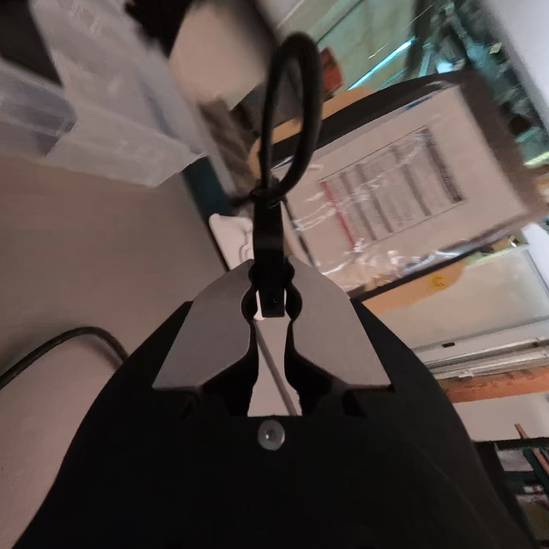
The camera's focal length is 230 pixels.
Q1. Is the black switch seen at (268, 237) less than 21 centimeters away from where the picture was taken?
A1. yes

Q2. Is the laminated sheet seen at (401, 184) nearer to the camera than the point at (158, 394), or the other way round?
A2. the point at (158, 394)

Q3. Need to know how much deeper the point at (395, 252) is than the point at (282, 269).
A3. about 23.9 centimeters

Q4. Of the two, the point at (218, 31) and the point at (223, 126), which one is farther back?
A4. the point at (223, 126)

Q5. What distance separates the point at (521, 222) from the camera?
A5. about 31.8 centimeters

